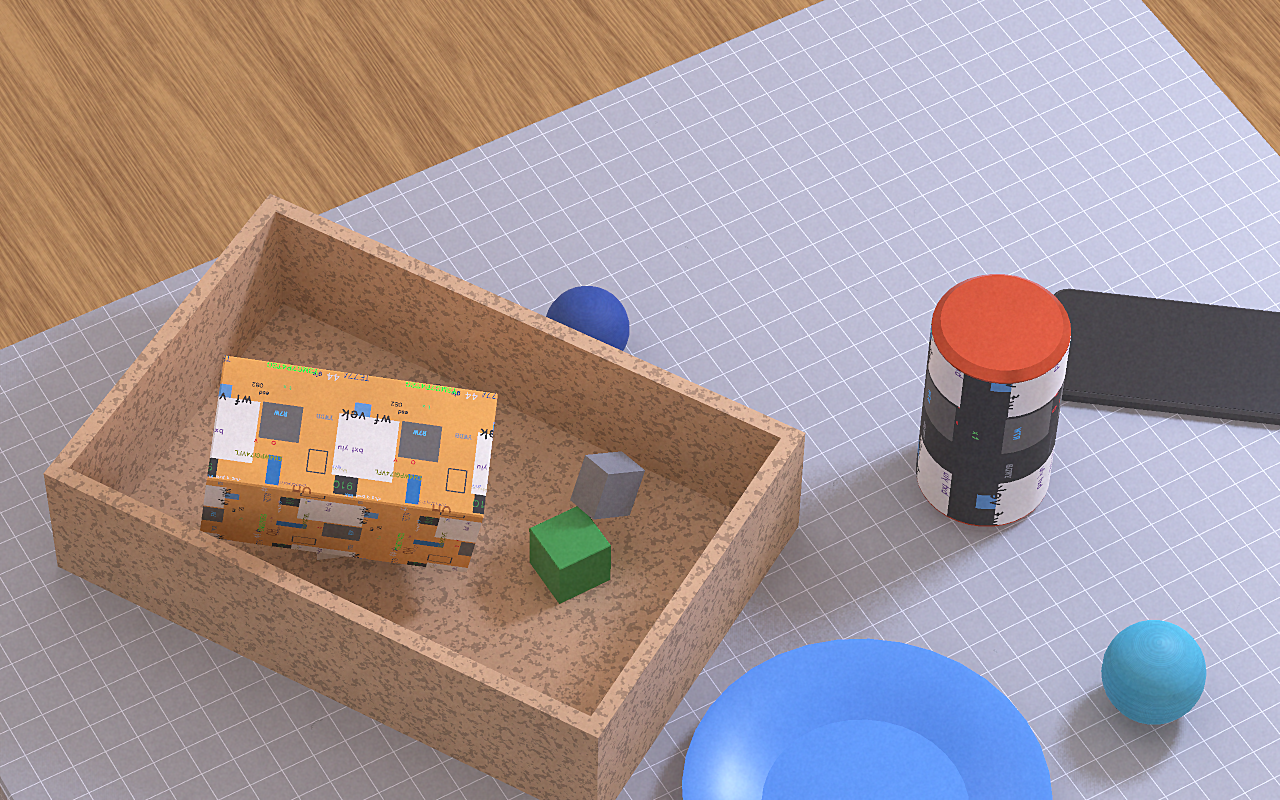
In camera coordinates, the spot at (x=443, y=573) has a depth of 2.1 meters.
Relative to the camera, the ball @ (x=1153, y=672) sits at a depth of 2.0 meters.
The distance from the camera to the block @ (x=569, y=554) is 2.1 meters.
